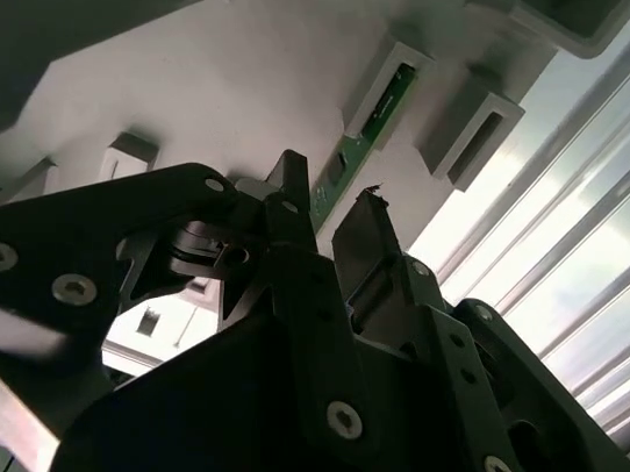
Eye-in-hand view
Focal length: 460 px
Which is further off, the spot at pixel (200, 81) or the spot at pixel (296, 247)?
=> the spot at pixel (200, 81)
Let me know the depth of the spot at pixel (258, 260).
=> 10.8 cm
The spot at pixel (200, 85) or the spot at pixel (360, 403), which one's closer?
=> the spot at pixel (360, 403)
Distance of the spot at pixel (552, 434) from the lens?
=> 9.4 cm
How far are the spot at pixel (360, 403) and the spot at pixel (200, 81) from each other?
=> 14.4 cm
